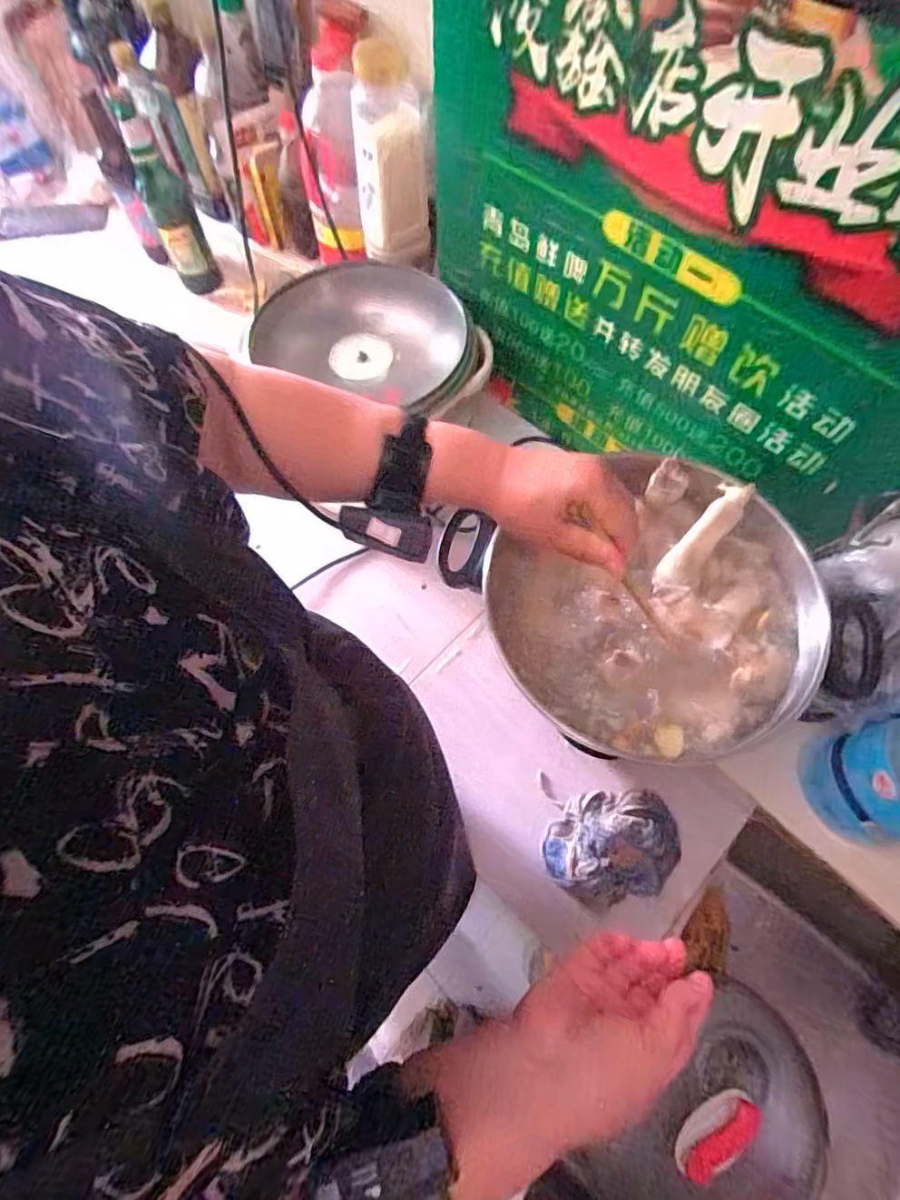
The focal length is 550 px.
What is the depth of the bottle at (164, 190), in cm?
83.4
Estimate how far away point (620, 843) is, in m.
0.554
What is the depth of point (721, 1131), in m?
0.634
